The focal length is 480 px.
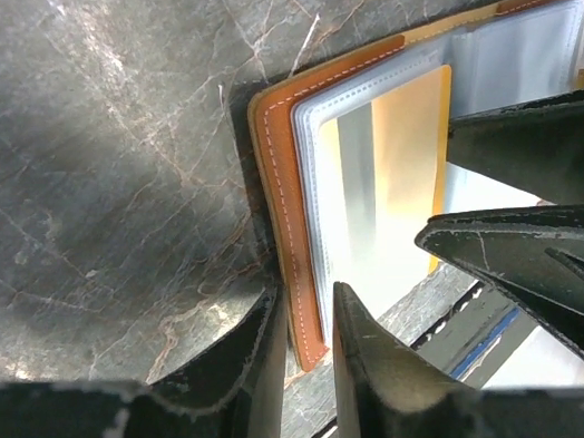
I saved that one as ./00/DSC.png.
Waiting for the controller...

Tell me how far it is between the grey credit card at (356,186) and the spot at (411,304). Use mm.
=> 100 millimeters.
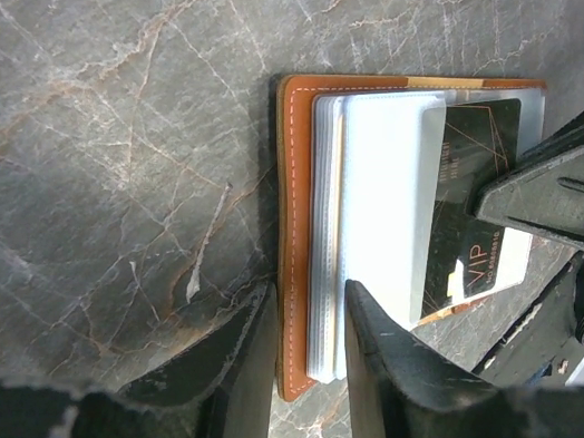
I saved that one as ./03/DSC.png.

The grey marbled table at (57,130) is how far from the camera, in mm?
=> 104 millimeters.
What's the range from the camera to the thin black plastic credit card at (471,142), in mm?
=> 183 millimeters.
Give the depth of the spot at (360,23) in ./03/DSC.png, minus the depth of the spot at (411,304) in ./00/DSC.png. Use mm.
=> -74 millimeters.
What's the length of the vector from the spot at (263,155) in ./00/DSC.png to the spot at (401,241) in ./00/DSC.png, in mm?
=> 72 millimeters.
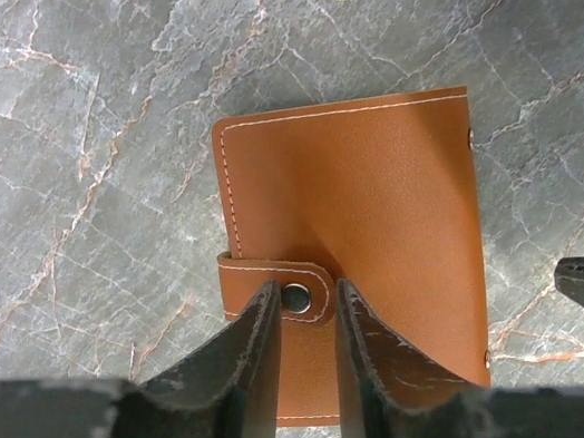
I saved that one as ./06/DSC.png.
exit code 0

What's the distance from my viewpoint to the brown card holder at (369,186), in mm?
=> 144 millimeters.
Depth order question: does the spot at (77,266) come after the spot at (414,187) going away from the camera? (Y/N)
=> Y.
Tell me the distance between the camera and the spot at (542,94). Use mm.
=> 147 millimeters.
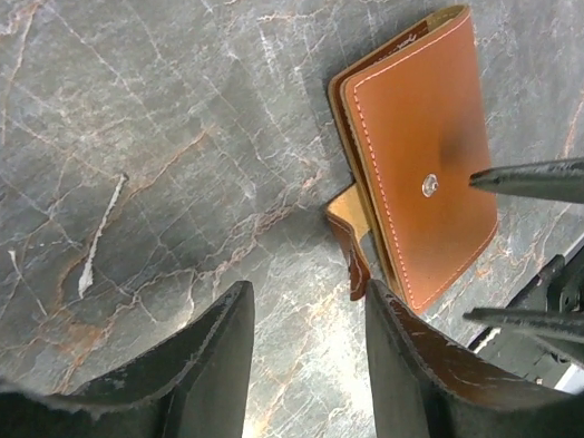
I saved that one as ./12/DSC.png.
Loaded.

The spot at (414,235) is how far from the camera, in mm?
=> 187 millimeters.
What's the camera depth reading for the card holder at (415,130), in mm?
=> 174 millimeters.
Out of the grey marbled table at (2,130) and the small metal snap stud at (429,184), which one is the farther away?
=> The small metal snap stud.
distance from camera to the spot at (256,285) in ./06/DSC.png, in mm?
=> 151 millimeters.
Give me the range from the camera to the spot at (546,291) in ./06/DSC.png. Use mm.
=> 160 millimeters.
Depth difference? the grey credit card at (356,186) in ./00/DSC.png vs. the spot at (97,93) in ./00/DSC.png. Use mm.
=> 47 millimeters.
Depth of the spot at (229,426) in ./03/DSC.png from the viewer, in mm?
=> 67 millimeters.
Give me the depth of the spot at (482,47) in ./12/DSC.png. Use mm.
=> 220 millimeters.
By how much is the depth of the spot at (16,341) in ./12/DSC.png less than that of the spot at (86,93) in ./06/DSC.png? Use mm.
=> 40 millimeters.
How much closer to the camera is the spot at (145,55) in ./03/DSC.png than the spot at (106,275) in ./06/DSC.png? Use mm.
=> 64 millimeters.
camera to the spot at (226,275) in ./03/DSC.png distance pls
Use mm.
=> 141 millimeters.
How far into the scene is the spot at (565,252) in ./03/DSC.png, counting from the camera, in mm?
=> 310 millimeters.
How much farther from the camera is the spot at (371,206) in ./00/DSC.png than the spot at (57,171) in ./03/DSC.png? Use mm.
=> 47 millimeters.
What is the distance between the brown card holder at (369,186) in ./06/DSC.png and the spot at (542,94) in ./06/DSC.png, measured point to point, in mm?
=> 62 millimeters.
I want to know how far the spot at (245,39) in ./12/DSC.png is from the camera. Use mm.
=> 146 millimeters.
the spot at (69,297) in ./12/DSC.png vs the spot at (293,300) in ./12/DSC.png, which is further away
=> The spot at (293,300) in ./12/DSC.png.
